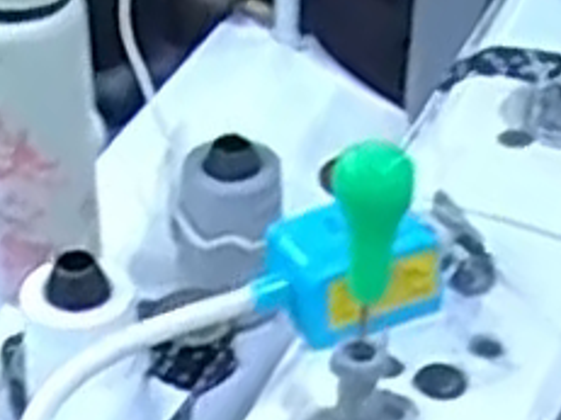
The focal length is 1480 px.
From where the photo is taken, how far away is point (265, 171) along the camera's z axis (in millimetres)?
786

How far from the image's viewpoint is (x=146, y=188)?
89.6 centimetres

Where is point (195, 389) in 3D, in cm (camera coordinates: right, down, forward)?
(-4.5, 9.5, 78.1)

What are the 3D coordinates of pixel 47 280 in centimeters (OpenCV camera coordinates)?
(-11.2, 3.4, 70.2)

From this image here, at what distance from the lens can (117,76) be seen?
0.995 m

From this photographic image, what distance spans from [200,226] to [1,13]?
154 mm

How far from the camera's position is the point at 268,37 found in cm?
107.4

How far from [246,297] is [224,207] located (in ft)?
0.941

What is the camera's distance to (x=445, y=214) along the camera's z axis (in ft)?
1.793

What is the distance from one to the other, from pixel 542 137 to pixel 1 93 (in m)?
0.300

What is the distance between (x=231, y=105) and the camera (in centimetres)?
107.4

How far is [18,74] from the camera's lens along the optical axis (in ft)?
2.486

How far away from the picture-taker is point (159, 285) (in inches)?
33.10

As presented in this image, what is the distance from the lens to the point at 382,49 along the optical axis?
103.1 cm

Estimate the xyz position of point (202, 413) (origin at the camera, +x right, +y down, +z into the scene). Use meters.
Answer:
(-0.040, 0.105, 0.755)
